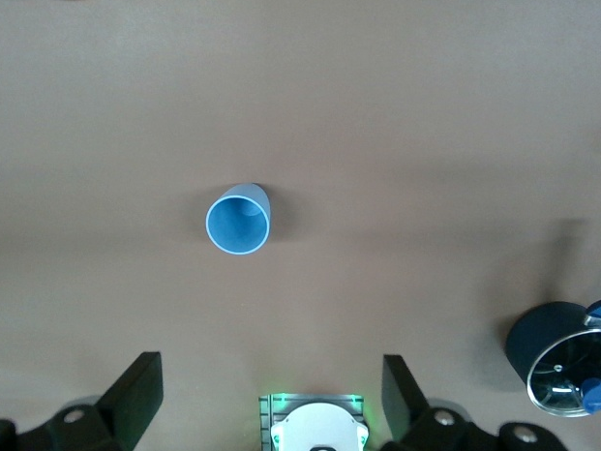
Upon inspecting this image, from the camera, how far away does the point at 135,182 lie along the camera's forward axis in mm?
550

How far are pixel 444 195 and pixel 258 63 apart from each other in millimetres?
323

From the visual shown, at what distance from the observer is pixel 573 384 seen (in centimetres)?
57.7

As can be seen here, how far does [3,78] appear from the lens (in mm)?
499

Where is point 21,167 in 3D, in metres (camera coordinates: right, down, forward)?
(-0.408, -0.084, 0.543)

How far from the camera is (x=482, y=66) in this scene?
1.600 feet

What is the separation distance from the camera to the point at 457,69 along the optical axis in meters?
0.49

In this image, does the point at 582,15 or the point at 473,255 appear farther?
the point at 473,255

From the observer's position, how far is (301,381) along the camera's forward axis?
68.6cm

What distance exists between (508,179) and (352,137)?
238mm

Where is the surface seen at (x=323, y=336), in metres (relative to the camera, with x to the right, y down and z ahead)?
(0.040, 0.192, 0.648)

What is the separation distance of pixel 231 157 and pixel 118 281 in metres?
0.29

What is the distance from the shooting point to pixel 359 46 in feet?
1.58

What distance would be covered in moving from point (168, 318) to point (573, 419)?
30.89 inches

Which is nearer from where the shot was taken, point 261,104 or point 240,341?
point 261,104

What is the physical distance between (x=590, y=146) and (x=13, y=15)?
31.10 inches

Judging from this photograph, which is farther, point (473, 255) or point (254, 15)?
point (473, 255)

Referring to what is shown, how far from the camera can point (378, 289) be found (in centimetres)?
61.2

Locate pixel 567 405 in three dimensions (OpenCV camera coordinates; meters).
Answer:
(0.432, 0.291, 0.599)

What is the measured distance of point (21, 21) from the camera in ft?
1.55

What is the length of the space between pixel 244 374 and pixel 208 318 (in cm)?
13.2

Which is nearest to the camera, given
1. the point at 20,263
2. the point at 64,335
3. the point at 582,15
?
the point at 582,15

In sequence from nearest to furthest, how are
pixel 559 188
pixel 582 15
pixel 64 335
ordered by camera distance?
1. pixel 582 15
2. pixel 559 188
3. pixel 64 335
